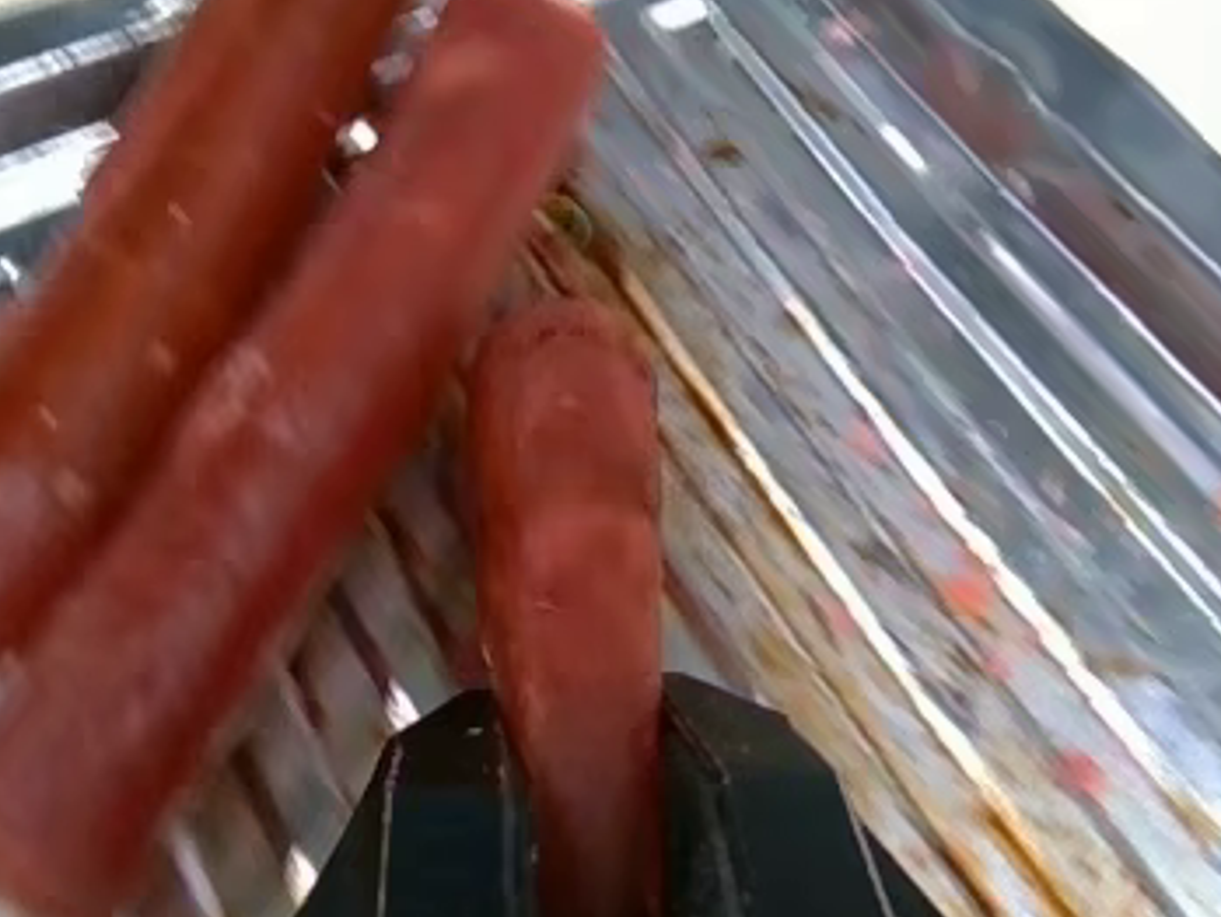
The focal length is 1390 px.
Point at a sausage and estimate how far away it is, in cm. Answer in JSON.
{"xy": [54, 421], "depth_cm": 10.0}
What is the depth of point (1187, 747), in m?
0.107
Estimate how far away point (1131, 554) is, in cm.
11.4
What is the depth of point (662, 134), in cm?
13.8
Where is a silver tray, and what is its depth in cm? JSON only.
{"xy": [1205, 642], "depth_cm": 11.0}
